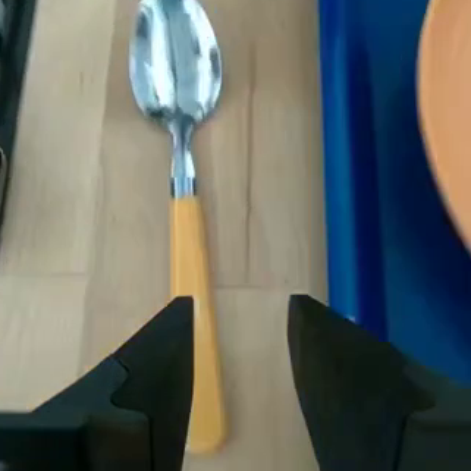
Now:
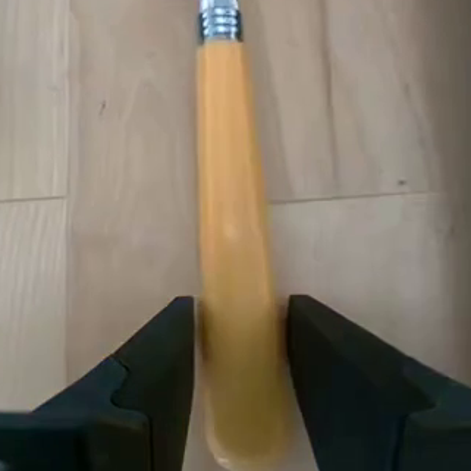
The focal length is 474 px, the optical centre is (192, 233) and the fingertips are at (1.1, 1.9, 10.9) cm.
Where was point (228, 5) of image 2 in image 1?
[188, 175]
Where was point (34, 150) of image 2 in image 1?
[70, 245]
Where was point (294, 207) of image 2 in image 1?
[225, 291]
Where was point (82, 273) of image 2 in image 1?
[92, 324]
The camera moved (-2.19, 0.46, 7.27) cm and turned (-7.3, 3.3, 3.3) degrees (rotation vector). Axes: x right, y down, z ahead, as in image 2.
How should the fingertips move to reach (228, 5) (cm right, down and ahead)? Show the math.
Same point in image 1: (188, 175)
Lens distortion: small
Corrected for the turn = (188, 175) rotated by (7.3, -3.3, -3.3) degrees = (155, 113)
Shift in y = 113 - 5 = 108 px
Pixels from centre = 113 - 233 = -120 px
Depth = (focal length * move down - pixels from centre * move ahead) / shift = (474 * 0.46 - (-120) * 7.27) / 108 = (218.04 - (-872.4)) / 108 = 1090.44 / 108 = 10.1 cm
Right of the camera = (x - centre x) * depth / focal length = (228 - 192) * 10.1 / 474 = 0.8 cm
Down from the camera = (y - centre y) * depth / focal length = (5 - 233) * 10.1 / 474 = -4.9 cm
Offset = (right, down, depth) - fingertips = (0.8, -4.9, 10.1) - (1.1, 1.9, 10.9) = (-0.3, -6.8, -0.8) cm
Between the fingers? no
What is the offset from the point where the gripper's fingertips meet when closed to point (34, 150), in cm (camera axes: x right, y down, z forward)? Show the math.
Same point in image 1: (70, 245)
Lens distortion: small
Corrected for the turn = (70, 245) rotated by (7.3, -3.3, -3.3) degrees = (39, 192)
Shift in y = 192 - 150 = 42 px
Pixels from centre = 192 - 233 = -41 px
Depth = (focal length * move down - pixels from centre * move ahead) / shift = (474 * 0.46 - (-41) * 7.27) / 42 = (218.04 - (-298.07)) / 42 = 516.11 / 42 = 12.3 cm
Right of the camera = (x - centre x) * depth / focal length = (34 - 192) * 12.3 / 474 = -4.1 cm
Down from the camera = (y - centre y) * depth / focal length = (150 - 233) * 12.3 / 474 = -2.2 cm
Offset = (right, down, depth) - fingertips = (-4.1, -2.2, 12.3) - (1.1, 1.9, 10.9) = (-5.2, -4.1, 1.4) cm
Between the fingers? no
